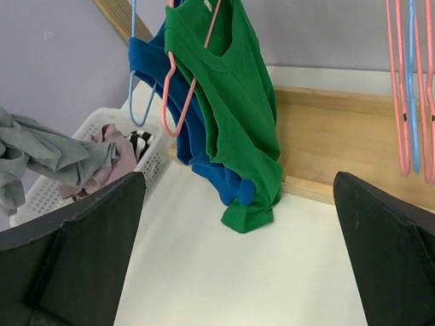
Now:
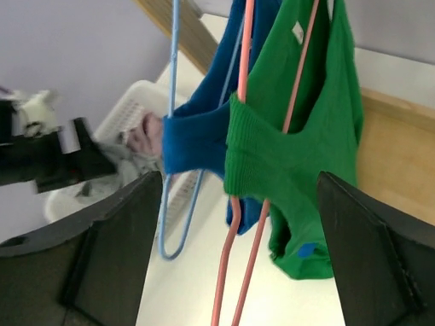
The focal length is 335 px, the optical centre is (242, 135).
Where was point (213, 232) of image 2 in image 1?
[172, 215]
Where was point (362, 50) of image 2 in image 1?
[278, 67]
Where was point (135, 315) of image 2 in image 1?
on the gripper
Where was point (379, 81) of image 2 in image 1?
[292, 84]
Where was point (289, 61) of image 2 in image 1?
[203, 18]
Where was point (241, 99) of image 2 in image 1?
[172, 8]
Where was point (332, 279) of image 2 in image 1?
[272, 225]
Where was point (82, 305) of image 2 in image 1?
on the gripper
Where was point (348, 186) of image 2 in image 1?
on the gripper
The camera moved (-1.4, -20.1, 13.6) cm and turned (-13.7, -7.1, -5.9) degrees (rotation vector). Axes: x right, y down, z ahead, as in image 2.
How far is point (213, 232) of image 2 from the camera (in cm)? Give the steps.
Match in image 1: (172, 215)
Lens distortion: small
Corrected for the turn = (172, 215) rotated by (13.7, 7.1, 5.9) degrees = (212, 128)
Disparity in y = 128 - 232 = -104 px
Pixels from centre = 128 - 135 = -7 px
Depth = (focal length * move down - pixels from centre * move ahead) / disparity = (335 * (-20.1) - (-7) * 13.6) / (-104) = (-6733.5 - (-95.2)) / (-104) = -6638.3 / (-104) = 63.8 cm
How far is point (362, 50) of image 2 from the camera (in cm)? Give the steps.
Match in image 1: (278, 67)
Lens distortion: small
Corrected for the turn = (278, 67) rotated by (13.7, 7.1, 5.9) degrees = (338, -18)
Disparity in y = -18 - 50 = -68 px
Pixels from centre = -18 - 135 = -153 px
Depth = (focal length * move down - pixels from centre * move ahead) / disparity = (335 * (-20.1) - (-153) * 13.6) / (-68) = (-6733.5 - (-2080.8)) / (-68) = -4652.7 / (-68) = 68.4 cm
